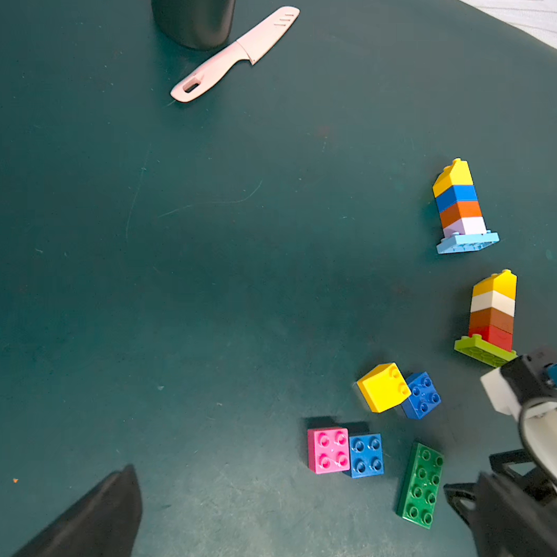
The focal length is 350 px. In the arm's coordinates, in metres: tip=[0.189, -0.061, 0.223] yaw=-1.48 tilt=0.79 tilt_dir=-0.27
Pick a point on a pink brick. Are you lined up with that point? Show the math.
Pink brick: pixel (327, 451)
Going straight down, the gripper lands at: (222, 430)
Gap right in the image ≈ 0.087 m
Gap up in the image ≈ -0.017 m
Image right, in the arm's axes = (cos(yaw), sin(yaw)) = (cos(-1.48), sin(-1.48)) = (0.091, -0.996)
Image up, in the arm's axes = (-sin(yaw), cos(yaw)) = (0.996, 0.091)
Move = gap right * image right + gap up * image up = 0.087 * (0.091, -0.996) + (-0.017) * (0.996, 0.091) = (-0.009, -0.088) m
New position = tip + move = (0.189, -0.061) + (-0.009, -0.088) = (0.180, -0.149) m
Distance to move = sqrt((-0.009)^2 + (-0.088)^2) = 0.088 m
Lined up (within 0.02 m)? 0.088 >= 0.02, so no
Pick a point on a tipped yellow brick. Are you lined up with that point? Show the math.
Tipped yellow brick: pixel (381, 387)
Going straight down, the gripper lands at: (222, 430)
Gap right in the image ≈ 0.135 m
Gap up in the image ≈ 0.032 m
Image right, in the arm's axes = (cos(yaw), sin(yaw)) = (cos(-1.48), sin(-1.48)) = (0.091, -0.996)
Image up, in the arm's axes = (-sin(yaw), cos(yaw)) = (0.996, 0.091)
Move = gap right * image right + gap up * image up = 0.135 * (0.091, -0.996) + 0.032 * (0.996, 0.091) = (0.044, -0.132) m
New position = tip + move = (0.189, -0.061) + (0.044, -0.132) = (0.233, -0.193) m
Distance to move = sqrt(0.044^2 + (-0.132)^2) = 0.139 m
Lined up (within 0.02 m)? 0.139 >= 0.02, so no
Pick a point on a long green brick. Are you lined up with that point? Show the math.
Long green brick: pixel (420, 485)
Going straight down, the gripper lands at: (222, 430)
Gap right in the image ≈ 0.183 m
Gap up in the image ≈ -0.051 m
Image right, in the arm's axes = (cos(yaw), sin(yaw)) = (cos(-1.48), sin(-1.48)) = (0.091, -0.996)
Image up, in the arm's axes = (-sin(yaw), cos(yaw)) = (0.996, 0.091)
Move = gap right * image right + gap up * image up = 0.183 * (0.091, -0.996) + (-0.051) * (0.996, 0.091) = (-0.034, -0.187) m
New position = tip + move = (0.189, -0.061) + (-0.034, -0.187) = (0.155, -0.248) m
Distance to move = sqrt((-0.034)^2 + (-0.187)^2) = 0.190 m
Lined up (within 0.02 m)? 0.190 >= 0.02, so no
